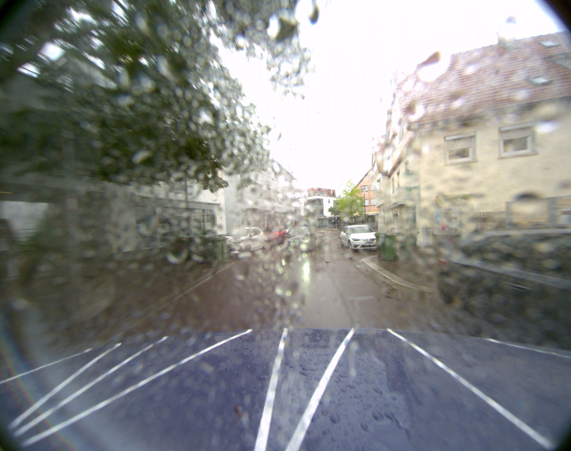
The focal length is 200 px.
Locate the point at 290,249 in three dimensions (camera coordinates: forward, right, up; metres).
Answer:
(12.07, 0.24, -1.29)

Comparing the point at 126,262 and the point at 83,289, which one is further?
the point at 126,262

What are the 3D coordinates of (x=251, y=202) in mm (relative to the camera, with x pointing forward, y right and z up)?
(19126, -3343, 2369)

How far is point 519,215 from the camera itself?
669 centimetres

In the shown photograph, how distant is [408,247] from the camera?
752cm

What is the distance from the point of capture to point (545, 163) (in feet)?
26.1

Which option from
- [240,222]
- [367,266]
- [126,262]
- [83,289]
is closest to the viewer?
[83,289]

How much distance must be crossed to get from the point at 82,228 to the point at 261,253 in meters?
8.81

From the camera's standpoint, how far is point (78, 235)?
9.88 metres

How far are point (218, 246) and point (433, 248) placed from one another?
31.5 ft

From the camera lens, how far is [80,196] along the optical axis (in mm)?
8553

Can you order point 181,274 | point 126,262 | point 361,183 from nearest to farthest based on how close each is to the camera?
point 181,274 → point 126,262 → point 361,183

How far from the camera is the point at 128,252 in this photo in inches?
369

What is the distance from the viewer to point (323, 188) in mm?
66819

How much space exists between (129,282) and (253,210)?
47.8ft

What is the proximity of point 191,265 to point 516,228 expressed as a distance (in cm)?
1185

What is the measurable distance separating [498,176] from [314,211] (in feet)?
165

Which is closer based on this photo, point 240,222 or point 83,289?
point 83,289

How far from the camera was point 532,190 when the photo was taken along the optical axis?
8120mm

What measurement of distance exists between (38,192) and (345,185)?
22.2 m

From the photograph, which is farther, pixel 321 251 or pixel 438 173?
pixel 321 251

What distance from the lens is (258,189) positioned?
20555mm

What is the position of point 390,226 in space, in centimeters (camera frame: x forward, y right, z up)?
(2009, 1045, 12)
